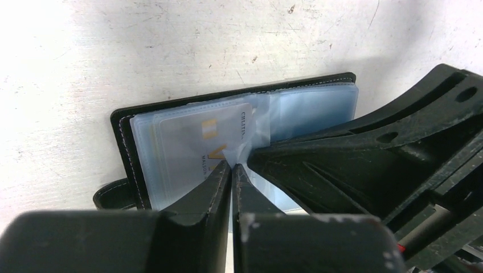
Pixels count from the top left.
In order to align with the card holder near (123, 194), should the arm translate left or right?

Left.

